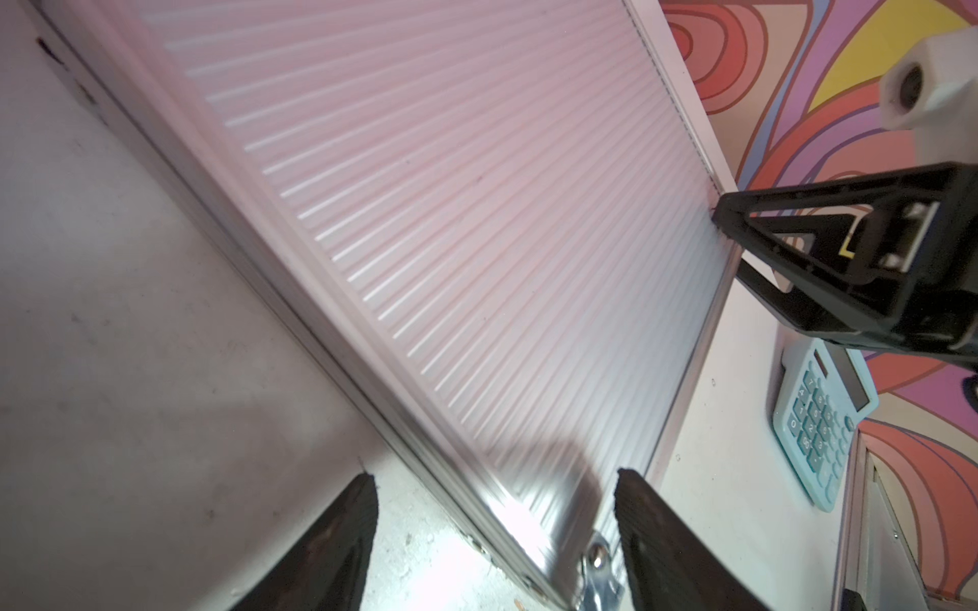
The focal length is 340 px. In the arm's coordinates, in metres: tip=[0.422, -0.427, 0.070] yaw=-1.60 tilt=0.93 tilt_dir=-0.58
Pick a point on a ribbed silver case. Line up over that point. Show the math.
Ribbed silver case: at (477, 211)
Spot straight below the gripper: (489, 494)
Error right in the image ≈ -0.013 m
Error up in the image ≈ 0.072 m
Image right, in the arm's axes = (cos(yaw), sin(yaw)) = (cos(-1.60), sin(-1.60)) = (-0.029, -1.000)
Image up, in the arm's axes = (-sin(yaw), cos(yaw)) = (1.000, -0.029)
Move = error right × image right + error up × image up = -0.013 × (-0.029, -1.000) + 0.072 × (1.000, -0.029) = (0.072, 0.011) m
Goal = tip + move = (0.422, -0.427) + (0.072, 0.011) = (0.494, -0.416) m
Length of the move = √(0.072² + 0.011²) = 0.073 m
Lined up to begin with (within 0.02 m)? 0.073 ≥ 0.02, so no
